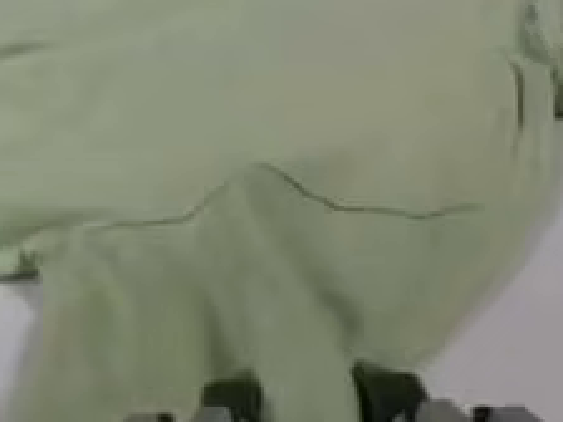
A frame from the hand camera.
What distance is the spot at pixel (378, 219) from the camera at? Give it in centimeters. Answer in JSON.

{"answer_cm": 30.7}

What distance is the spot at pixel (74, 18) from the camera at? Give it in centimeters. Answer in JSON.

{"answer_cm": 57.2}

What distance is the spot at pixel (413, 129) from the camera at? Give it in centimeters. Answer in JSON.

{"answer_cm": 36.7}

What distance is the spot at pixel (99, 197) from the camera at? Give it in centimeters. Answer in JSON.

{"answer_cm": 34.8}

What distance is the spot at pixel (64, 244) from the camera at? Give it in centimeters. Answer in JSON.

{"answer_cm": 31.2}

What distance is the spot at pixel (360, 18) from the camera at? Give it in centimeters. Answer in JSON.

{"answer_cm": 50.7}

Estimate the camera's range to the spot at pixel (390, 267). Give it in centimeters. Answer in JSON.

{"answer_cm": 28.4}

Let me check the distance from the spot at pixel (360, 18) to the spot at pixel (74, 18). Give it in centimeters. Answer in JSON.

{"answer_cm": 20.1}

